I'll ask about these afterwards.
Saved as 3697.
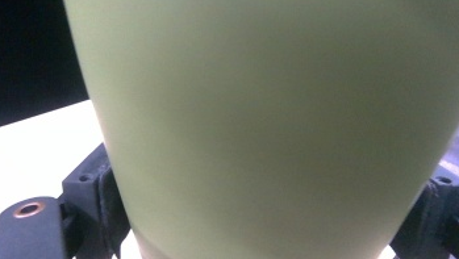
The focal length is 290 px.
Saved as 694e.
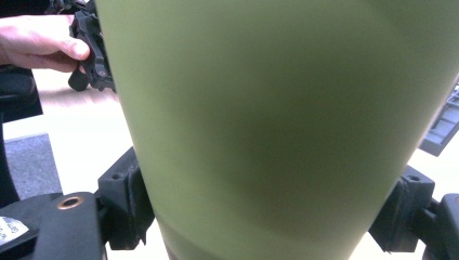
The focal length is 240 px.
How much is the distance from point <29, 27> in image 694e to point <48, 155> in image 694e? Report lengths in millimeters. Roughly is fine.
Approximately 1004 mm.
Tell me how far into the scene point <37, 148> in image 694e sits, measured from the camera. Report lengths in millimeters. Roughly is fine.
Approximately 1064 mm.
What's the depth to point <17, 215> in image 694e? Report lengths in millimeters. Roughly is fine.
241 mm from the camera.
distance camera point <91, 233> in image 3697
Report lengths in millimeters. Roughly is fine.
Around 70 mm.
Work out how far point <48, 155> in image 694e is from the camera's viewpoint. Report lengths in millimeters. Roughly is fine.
1035 mm or so.
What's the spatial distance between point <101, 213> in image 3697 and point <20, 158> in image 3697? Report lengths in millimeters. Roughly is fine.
Somewhere around 402 mm.
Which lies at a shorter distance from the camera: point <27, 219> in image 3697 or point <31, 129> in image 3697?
Point <27, 219> in image 3697 is the nearer one.
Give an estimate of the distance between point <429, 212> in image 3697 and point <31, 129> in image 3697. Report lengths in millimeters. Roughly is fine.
Estimated: 512 mm.
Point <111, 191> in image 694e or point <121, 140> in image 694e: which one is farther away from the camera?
It's point <121, 140> in image 694e.
